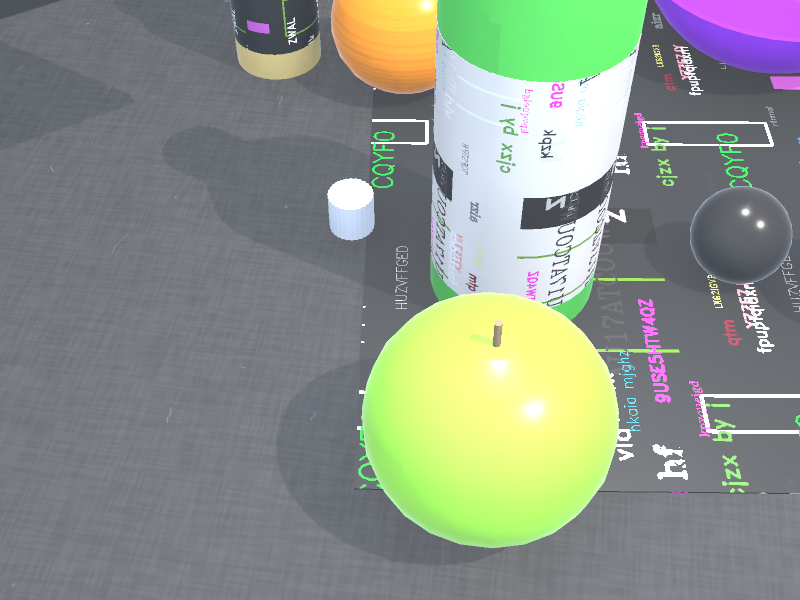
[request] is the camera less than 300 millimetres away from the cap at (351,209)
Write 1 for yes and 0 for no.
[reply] 0
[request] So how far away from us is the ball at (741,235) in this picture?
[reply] I'd say 418 millimetres.
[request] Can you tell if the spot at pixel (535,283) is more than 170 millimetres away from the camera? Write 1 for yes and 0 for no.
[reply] 1
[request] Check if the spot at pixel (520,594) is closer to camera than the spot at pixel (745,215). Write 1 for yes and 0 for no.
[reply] 1
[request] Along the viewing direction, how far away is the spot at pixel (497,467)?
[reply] Roughly 314 millimetres.
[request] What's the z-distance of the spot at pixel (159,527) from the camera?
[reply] Approximately 373 millimetres.
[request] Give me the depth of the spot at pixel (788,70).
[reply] 515 millimetres.
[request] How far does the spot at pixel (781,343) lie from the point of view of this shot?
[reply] It's 425 millimetres away.
